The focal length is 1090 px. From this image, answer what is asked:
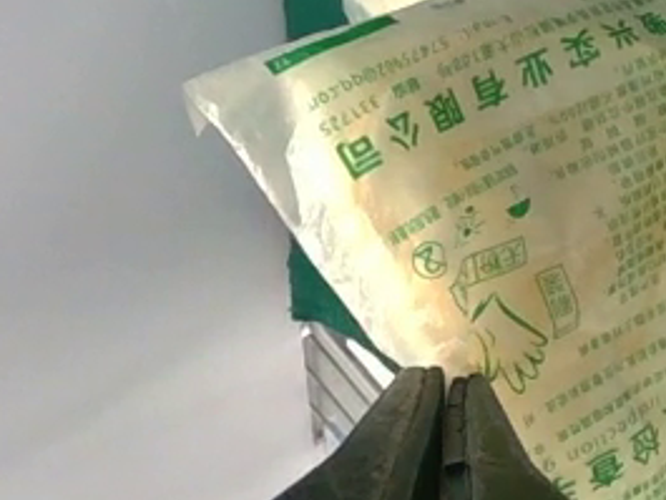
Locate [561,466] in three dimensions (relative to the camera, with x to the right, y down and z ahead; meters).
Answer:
(0.034, 0.032, 0.156)

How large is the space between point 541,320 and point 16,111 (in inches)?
8.31

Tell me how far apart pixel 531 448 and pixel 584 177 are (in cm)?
4.0

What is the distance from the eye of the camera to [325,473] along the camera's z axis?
0.10 m

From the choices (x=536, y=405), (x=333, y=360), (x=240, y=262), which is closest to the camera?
(x=536, y=405)

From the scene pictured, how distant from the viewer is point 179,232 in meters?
0.39

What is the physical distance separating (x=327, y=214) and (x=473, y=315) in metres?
0.02

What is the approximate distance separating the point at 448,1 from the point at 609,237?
4.2cm

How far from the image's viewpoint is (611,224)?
15.5 cm

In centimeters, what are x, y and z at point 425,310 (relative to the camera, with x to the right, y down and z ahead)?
(1.3, 0.8, 14.4)

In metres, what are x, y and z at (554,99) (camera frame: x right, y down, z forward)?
(0.032, -0.021, 0.152)

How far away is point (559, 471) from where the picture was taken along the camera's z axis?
15.5 cm

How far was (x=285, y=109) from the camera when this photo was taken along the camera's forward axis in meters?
0.14

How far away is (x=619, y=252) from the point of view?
0.510 ft

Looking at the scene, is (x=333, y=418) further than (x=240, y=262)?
Yes

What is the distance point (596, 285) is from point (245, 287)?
0.29m

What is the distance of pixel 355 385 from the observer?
1.500ft

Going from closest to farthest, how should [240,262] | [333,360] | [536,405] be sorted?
[536,405] < [240,262] < [333,360]

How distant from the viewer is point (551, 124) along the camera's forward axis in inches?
5.97

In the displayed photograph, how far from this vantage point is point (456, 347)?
0.478ft

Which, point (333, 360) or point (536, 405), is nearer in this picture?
point (536, 405)

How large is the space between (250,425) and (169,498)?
0.157 feet
